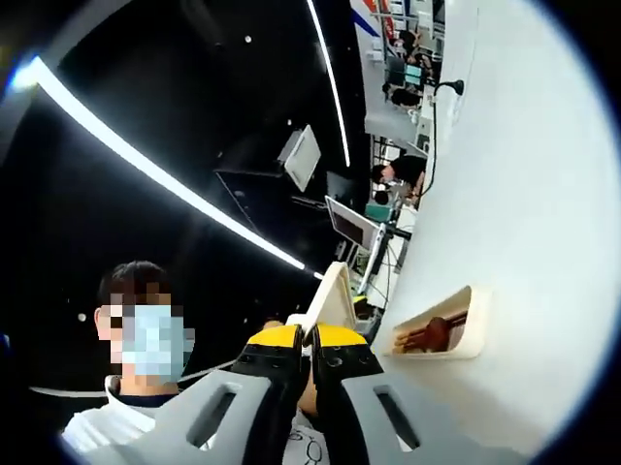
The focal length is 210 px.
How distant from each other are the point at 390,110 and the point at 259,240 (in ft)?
14.308

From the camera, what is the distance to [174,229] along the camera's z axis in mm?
2241

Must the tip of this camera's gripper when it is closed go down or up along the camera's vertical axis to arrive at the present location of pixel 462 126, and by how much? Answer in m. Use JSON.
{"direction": "up", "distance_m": 0.258}

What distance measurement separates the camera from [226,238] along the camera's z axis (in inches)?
120.30

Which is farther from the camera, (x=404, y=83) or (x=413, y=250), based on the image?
(x=404, y=83)

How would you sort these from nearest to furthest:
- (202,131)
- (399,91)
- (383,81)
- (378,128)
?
1. (202,131)
2. (399,91)
3. (383,81)
4. (378,128)

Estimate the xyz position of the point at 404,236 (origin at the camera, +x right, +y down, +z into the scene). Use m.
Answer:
(0.421, 0.021, 0.825)

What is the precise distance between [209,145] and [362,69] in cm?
435.1

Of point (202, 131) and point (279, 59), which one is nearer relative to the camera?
point (202, 131)

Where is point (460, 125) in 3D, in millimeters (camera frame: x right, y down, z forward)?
(309, -216, 286)

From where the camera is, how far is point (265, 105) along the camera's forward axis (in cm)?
262.3

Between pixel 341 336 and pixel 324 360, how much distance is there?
2.6 centimetres

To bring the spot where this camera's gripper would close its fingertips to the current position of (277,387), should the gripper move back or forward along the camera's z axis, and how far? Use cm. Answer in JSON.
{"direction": "back", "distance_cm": 7.3}

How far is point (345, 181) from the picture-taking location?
205.8 cm

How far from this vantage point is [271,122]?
2872 mm

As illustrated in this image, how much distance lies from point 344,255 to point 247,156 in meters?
3.856

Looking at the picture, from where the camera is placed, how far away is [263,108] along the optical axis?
2635mm

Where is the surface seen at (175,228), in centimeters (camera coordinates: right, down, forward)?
(-170.1, -4.9, 224.9)

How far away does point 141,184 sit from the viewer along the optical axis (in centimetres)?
167.8

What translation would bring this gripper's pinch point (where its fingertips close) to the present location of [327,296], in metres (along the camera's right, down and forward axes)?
(0.002, -0.011, 0.007)

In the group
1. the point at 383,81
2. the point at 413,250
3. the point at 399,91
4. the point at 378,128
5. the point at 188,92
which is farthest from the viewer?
the point at 378,128

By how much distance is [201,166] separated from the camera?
2.254m

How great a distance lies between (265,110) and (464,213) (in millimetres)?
3176

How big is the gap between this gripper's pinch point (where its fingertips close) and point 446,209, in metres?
0.312

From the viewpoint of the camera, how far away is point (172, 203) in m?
2.109

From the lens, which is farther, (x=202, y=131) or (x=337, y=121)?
(x=337, y=121)

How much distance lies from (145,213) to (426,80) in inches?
189.01
